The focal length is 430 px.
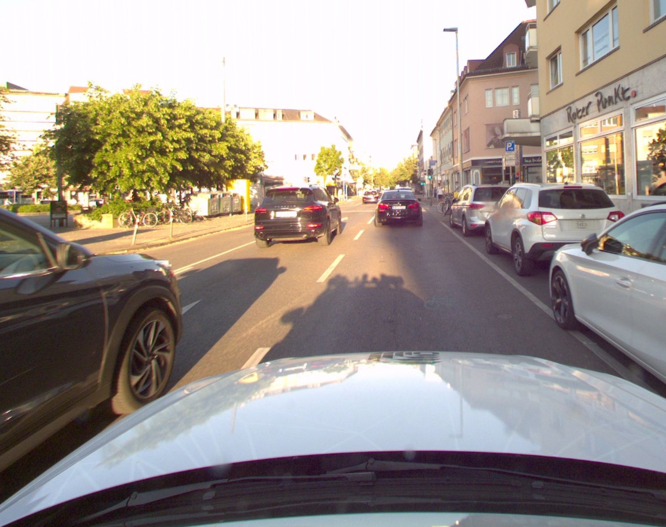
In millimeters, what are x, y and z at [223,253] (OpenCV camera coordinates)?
(-2739, -317, 11862)

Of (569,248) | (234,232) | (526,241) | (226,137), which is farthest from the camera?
(226,137)

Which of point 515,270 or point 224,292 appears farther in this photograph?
point 515,270

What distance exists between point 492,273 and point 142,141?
1958cm

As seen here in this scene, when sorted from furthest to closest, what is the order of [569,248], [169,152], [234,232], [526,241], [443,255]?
1. [169,152]
2. [234,232]
3. [443,255]
4. [526,241]
5. [569,248]

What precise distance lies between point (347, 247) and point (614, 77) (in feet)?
30.2

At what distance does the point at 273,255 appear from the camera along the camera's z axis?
1043 centimetres

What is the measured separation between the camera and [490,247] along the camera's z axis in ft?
31.4

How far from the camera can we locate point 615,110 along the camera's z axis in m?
11.2

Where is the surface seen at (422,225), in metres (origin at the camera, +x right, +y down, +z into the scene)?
(3.56, -1.44, 16.81)

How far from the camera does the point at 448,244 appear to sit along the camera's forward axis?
11328 millimetres

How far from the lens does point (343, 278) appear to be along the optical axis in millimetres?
7627

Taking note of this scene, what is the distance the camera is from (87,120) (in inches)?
827

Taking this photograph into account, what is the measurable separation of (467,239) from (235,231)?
1086 centimetres

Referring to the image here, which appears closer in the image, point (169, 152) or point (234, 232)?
point (234, 232)

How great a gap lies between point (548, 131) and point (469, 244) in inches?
365

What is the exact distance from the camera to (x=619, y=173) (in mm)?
11802

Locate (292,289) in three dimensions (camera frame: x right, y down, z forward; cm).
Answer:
(-57, 37, 695)

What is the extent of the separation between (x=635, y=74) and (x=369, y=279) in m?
9.35

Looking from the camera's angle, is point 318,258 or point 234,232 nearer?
point 318,258

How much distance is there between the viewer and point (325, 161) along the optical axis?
55500mm

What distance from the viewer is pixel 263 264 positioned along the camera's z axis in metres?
9.41

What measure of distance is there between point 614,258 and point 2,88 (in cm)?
1934
